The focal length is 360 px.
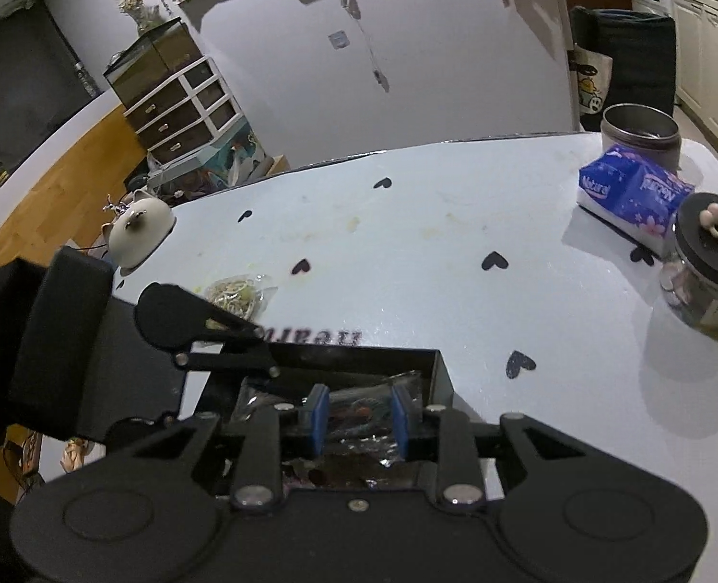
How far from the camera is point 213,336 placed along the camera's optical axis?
0.689 feet

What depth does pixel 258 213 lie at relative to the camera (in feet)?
1.914

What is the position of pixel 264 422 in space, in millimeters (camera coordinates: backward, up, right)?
(-83, -33, -24)

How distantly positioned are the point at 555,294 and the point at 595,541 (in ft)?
0.954

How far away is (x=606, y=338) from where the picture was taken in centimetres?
24.2

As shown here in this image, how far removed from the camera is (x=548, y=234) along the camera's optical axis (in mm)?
332

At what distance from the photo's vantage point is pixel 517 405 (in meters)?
0.243

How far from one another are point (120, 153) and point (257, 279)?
1.315 meters

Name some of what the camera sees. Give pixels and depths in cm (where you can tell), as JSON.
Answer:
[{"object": "white animal-shaped dish", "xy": [138, 230], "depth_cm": 64.7}, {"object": "blue tissue pack", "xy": [637, 197], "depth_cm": 25.4}, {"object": "black-lidded glass jar", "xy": [704, 269]}, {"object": "box", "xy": [435, 370], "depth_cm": 20.4}, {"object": "metal tin", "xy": [641, 129], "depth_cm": 29.6}]

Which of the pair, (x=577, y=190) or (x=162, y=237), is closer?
(x=577, y=190)

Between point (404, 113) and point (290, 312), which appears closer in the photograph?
point (290, 312)

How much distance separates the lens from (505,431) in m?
0.078

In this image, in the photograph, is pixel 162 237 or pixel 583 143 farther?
pixel 162 237

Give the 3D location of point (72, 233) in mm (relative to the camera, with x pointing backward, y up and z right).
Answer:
(-1038, 237, -1108)

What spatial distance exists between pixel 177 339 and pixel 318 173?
0.463 metres

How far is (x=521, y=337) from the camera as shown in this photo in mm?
277

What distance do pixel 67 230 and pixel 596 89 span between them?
190.7 centimetres

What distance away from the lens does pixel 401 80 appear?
3.181 feet
